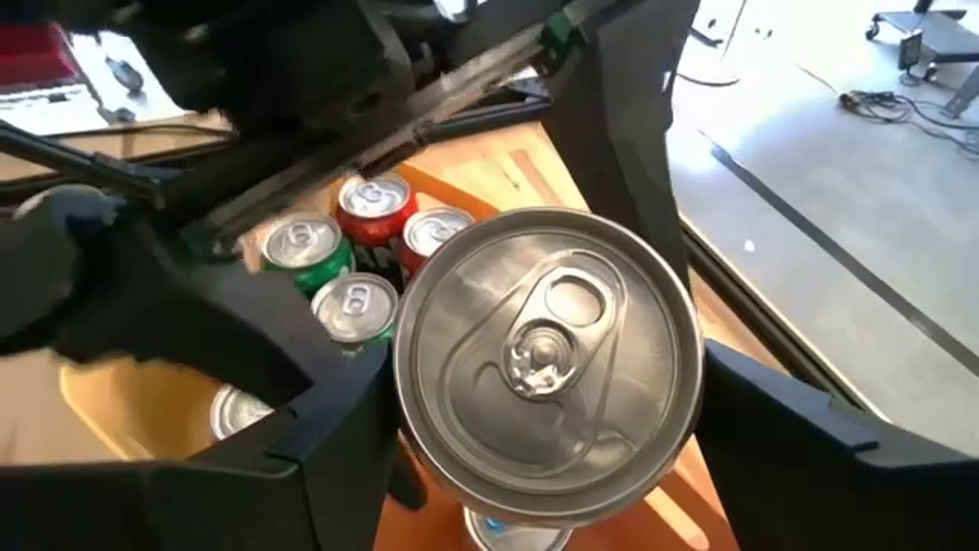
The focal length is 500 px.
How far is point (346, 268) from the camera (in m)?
0.355
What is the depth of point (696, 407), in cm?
8.8
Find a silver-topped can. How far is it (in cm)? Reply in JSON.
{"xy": [355, 303], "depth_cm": 31.5}
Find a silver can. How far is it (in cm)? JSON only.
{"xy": [548, 345], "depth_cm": 9.1}
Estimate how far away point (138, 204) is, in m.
0.111
